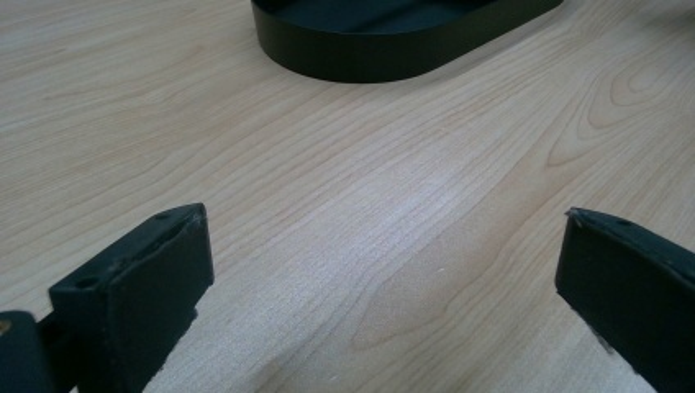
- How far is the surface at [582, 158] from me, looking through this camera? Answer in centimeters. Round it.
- 18 centimeters
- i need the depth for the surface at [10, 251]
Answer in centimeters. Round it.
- 14 centimeters
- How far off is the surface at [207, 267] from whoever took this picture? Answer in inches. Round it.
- 4 inches
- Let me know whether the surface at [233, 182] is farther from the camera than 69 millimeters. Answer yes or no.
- yes
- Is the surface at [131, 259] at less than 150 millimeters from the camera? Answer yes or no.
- yes
